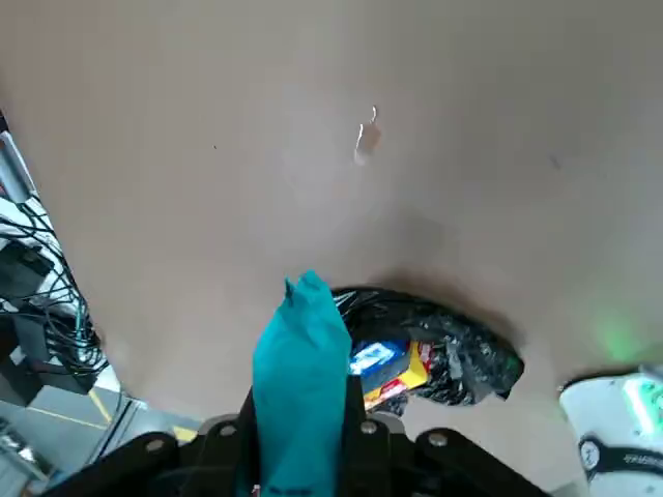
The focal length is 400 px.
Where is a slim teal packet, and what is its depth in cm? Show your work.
Pixel: (303, 351)
Edge pixels: (253, 382), (345, 384)
Size in pixels = √((345 − 253)² + (384 − 382)²) = 92 px
Real size ≈ 2.9 cm
Distance from the camera = focal length × real size ÷ size in pixels = 400 × 2.9 ÷ 92 = 12.6 cm
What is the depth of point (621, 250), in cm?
49.3
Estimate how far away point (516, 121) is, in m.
0.411
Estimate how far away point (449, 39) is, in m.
0.372
